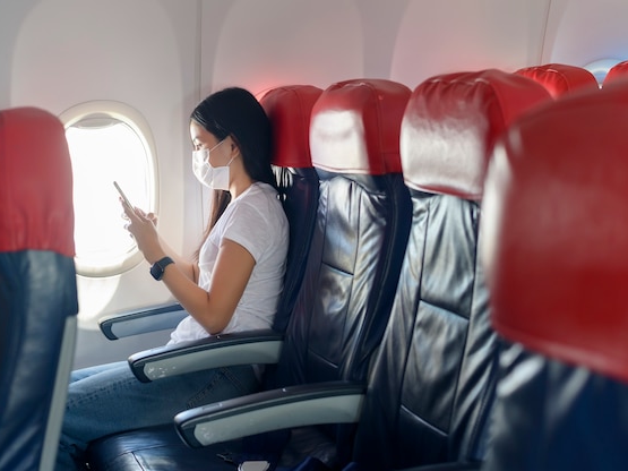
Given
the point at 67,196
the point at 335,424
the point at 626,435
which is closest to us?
the point at 626,435

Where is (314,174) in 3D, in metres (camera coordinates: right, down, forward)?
(0.00, -0.20, 2.47)

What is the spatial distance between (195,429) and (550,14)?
3784 millimetres

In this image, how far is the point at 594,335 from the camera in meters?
0.56

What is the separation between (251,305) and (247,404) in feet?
2.31

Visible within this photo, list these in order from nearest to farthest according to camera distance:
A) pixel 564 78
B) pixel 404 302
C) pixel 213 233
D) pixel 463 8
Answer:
pixel 404 302 → pixel 213 233 → pixel 564 78 → pixel 463 8

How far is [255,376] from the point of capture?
253 cm

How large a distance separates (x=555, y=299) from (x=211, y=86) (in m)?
2.71

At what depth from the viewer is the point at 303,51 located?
3.39m

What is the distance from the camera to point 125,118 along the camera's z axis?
2.95 meters

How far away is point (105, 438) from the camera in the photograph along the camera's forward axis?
230 cm

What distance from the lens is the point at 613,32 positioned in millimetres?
4721

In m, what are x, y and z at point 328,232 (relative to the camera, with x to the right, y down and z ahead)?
(0.05, -0.01, 2.31)

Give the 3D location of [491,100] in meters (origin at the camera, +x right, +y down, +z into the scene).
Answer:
(0.35, -0.26, 1.42)

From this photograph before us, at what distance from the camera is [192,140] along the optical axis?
297 centimetres

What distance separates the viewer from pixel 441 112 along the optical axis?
1.54m

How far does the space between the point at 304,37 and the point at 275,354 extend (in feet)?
5.27

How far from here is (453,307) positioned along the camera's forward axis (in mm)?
1624

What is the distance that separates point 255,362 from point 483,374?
3.56 ft

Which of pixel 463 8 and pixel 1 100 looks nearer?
pixel 1 100

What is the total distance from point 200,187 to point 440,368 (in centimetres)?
181

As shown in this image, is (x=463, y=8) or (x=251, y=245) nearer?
(x=251, y=245)

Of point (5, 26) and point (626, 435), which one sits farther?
point (5, 26)
